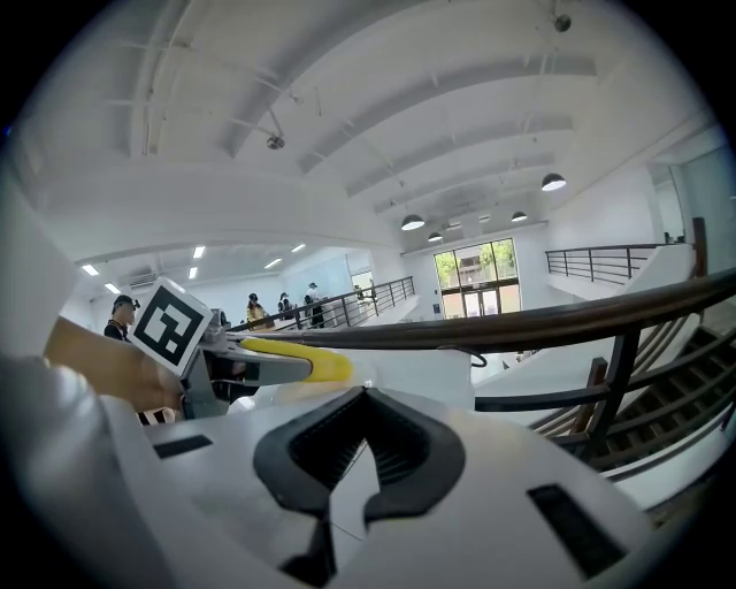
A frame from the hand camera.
[request] Looking at this photo, what's the depth of the point at (330, 366)?
[reply] About 0.22 m.
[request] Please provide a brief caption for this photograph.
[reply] Gripper view of a bright hall with railings
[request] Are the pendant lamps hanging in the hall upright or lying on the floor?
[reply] The lamps are hanging upright from the ceiling.
[request] the surface at (248, 357) further from lens than the surface at (294, 280)
Reply YES or NO.
[reply] NO
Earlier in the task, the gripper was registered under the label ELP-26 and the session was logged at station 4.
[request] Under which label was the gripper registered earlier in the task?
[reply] The gripper was registered under the label ELP-26.
[request] closest to cam between the surface at (273, 228) and the surface at (458, 162)?
[reply] I'd say the surface at (273, 228).
[request] Tell me the distance from the viewpoint to the surface at (311, 217).
[reply] Roughly 3.19 m.
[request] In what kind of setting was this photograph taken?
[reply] A white indoor hall with an upper level
